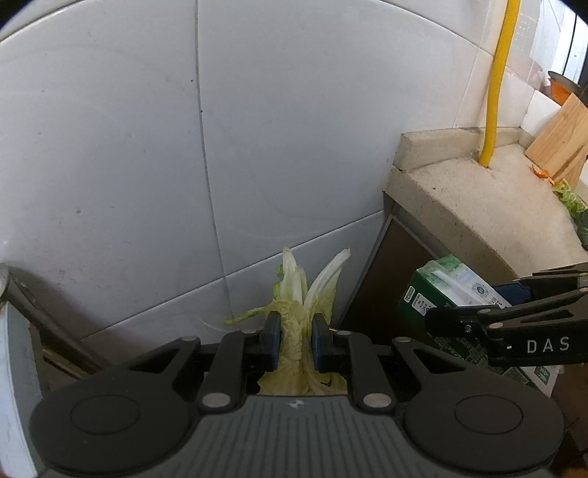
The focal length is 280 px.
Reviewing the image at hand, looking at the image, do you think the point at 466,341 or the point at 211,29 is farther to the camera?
the point at 466,341

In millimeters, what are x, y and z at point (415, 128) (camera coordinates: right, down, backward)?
(125, -133, -245)

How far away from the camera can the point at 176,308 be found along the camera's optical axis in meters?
0.23

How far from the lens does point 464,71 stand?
0.712ft

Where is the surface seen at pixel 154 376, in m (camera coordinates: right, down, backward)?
(-0.040, 0.035, -0.066)

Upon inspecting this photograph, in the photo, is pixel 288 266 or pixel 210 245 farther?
pixel 210 245

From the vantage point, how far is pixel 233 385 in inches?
2.58

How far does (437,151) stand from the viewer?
27.4 cm

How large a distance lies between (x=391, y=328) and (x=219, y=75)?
420 millimetres

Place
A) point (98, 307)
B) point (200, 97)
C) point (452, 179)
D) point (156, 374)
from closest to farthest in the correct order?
point (156, 374) → point (200, 97) → point (98, 307) → point (452, 179)

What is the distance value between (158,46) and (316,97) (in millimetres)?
106

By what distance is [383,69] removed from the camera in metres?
0.17

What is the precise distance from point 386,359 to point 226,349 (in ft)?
0.18

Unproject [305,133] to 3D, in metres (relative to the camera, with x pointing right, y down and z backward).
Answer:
(0.007, -0.085, -0.178)

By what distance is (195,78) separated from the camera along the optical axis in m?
0.11

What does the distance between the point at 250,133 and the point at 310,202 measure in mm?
95

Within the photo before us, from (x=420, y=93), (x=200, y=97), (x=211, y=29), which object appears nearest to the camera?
(x=211, y=29)

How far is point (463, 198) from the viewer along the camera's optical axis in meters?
0.25

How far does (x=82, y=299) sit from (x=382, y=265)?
0.36 meters

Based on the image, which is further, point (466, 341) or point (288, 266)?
point (288, 266)

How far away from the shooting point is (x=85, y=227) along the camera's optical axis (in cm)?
12.5

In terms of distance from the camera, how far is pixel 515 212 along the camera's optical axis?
254 millimetres

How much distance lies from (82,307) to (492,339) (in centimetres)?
25.6
